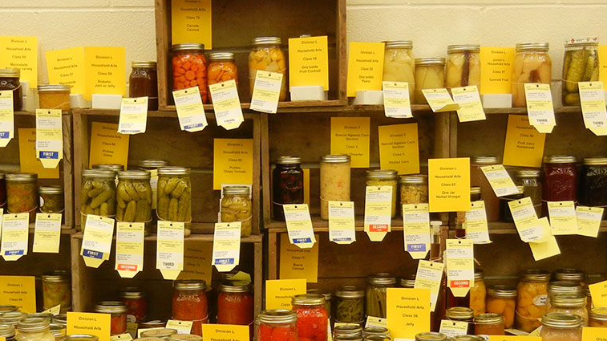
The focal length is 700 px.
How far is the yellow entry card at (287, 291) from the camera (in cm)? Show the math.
Edges: (265, 293), (306, 293)
Real size ≈ 12.8 cm
Size in pixels = 306 - 265 = 41 px
Depth = focal length · real size / size in pixels = 700 · 12.8 / 41 = 218.5 cm
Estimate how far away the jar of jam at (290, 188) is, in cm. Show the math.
Edges: (283, 155), (283, 220)
Real size ≈ 22.8 cm
Size in pixels = 220 - 155 = 65 px
Depth = focal length · real size / size in pixels = 700 · 22.8 / 65 = 245.5 cm
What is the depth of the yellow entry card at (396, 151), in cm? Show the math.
Edges: (400, 123), (400, 174)
Real size ≈ 19.1 cm
Size in pixels = 174 - 123 = 51 px
Depth = focal length · real size / size in pixels = 700 · 19.1 / 51 = 262.2 cm
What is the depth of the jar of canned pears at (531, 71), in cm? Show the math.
Edges: (524, 43), (524, 107)
Real size ≈ 22.3 cm
Size in pixels = 107 - 43 = 64 px
Depth = focal length · real size / size in pixels = 700 · 22.3 / 64 = 243.9 cm
